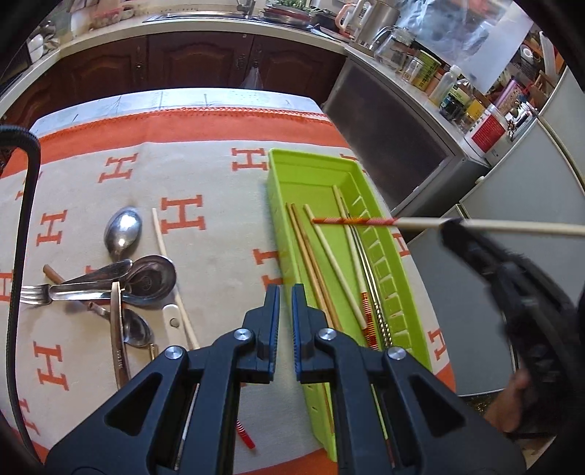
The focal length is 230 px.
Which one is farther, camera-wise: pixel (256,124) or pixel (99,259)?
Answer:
Pixel (256,124).
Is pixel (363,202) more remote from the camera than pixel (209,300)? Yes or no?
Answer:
Yes.
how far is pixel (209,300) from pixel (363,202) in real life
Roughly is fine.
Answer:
About 8 inches.
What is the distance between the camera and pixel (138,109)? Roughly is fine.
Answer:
About 11 inches.
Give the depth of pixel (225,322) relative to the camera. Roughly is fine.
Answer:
About 7 inches.
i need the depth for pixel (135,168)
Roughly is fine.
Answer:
About 9 inches.
